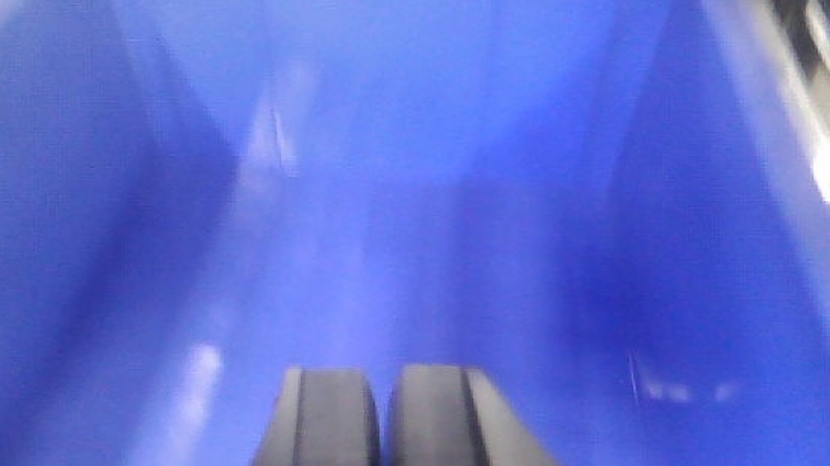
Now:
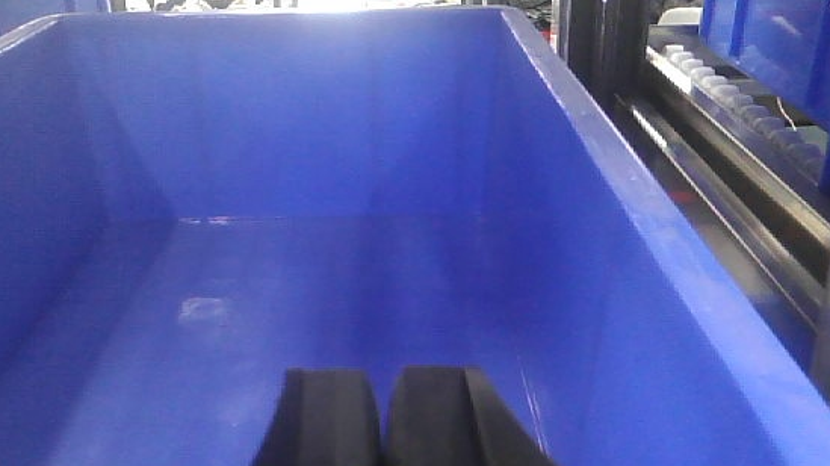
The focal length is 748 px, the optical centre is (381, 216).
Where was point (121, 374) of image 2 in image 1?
[175, 420]
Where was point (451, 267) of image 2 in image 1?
[568, 280]
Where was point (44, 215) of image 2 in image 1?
[80, 195]
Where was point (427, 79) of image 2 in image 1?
[570, 31]
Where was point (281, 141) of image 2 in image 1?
[370, 89]
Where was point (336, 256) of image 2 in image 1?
[427, 246]
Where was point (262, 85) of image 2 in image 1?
[350, 22]
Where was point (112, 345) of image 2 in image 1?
[164, 371]
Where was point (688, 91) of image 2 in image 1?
out of view
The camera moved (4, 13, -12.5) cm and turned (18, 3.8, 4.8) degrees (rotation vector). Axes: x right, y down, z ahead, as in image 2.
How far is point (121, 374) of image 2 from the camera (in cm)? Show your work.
In image 1: (175, 420)
Lens distortion: small
Without the rotation = (175, 420) rotated by (-18, -3.8, -4.8) degrees = (115, 738)
Shift in y = 738 - 374 = 364 px
Pixels from centre = 738 - 216 = 522 px
Depth = (focal length * move down - pixels from centre * move ahead) / shift = (748 * 13 - 522 * (-12.5)) / 364 = (9724 - (-6525)) / 364 = 16249 / 364 = 44.6 cm
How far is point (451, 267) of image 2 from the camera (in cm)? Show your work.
In image 1: (568, 280)
Lens distortion: small
Without the rotation = (568, 280) rotated by (-18, -3.8, -4.8) degrees = (543, 513)
Shift in y = 513 - 267 = 246 px
Pixels from centre = 513 - 216 = 297 px
Depth = (focal length * move down - pixels from centre * move ahead) / shift = (748 * 13 - 297 * (-12.5)) / 246 = (9724 - (-3712.5)) / 246 = 13436.5 / 246 = 54.6 cm
